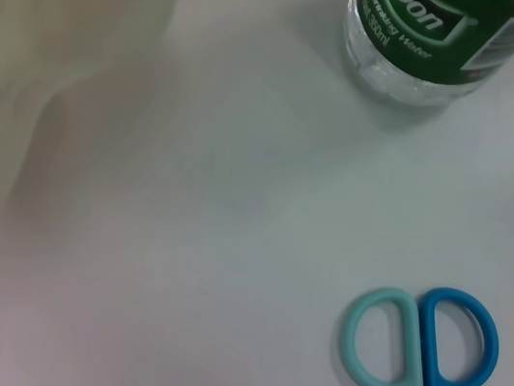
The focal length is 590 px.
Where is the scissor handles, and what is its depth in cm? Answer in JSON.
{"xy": [415, 349], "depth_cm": 20.1}
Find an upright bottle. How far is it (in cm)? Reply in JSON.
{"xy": [454, 20], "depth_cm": 17.1}
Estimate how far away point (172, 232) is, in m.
0.20
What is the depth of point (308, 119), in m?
0.22
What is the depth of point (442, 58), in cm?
18.7
